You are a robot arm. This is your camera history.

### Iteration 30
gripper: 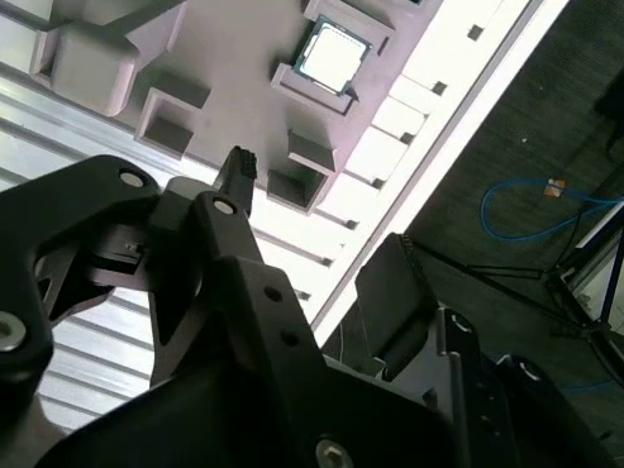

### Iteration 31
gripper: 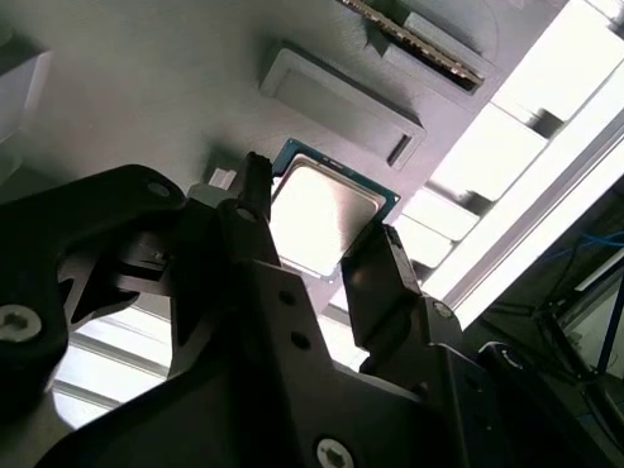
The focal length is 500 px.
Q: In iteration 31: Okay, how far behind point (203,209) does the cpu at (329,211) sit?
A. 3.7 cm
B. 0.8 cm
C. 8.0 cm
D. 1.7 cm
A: A. 3.7 cm
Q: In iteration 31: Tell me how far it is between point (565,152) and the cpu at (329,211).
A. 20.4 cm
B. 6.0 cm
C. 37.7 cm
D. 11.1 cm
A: D. 11.1 cm
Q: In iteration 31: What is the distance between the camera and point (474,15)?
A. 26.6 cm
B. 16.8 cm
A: B. 16.8 cm
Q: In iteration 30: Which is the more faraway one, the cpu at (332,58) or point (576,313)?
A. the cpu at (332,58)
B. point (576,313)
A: B. point (576,313)
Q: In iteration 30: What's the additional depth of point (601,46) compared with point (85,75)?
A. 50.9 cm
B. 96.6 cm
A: B. 96.6 cm
